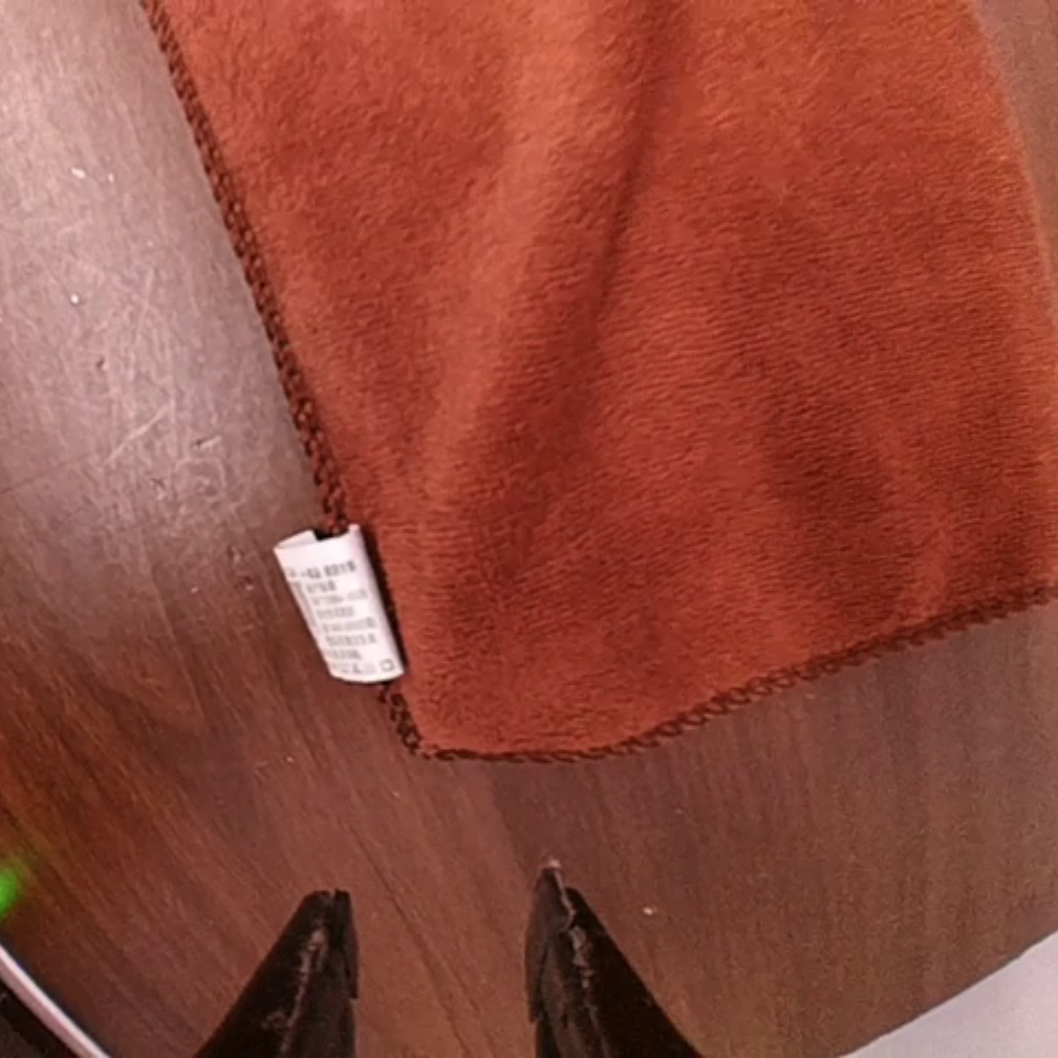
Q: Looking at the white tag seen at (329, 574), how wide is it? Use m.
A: Looks like 0.013 metres.
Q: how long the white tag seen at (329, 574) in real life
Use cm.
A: It measures roughly 2.7 centimetres.
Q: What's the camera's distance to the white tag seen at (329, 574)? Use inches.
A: About 4.8 inches from the camera.
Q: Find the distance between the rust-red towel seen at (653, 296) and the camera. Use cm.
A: About 11.5 centimetres.
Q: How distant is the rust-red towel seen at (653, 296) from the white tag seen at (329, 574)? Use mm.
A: The distance is about 70 millimetres.
